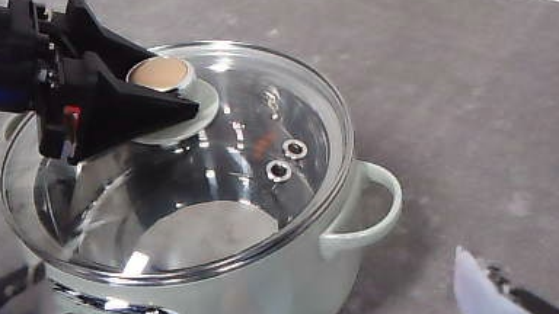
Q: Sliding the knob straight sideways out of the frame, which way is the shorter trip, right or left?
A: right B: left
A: B
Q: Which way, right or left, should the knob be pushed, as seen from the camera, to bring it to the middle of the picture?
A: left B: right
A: B
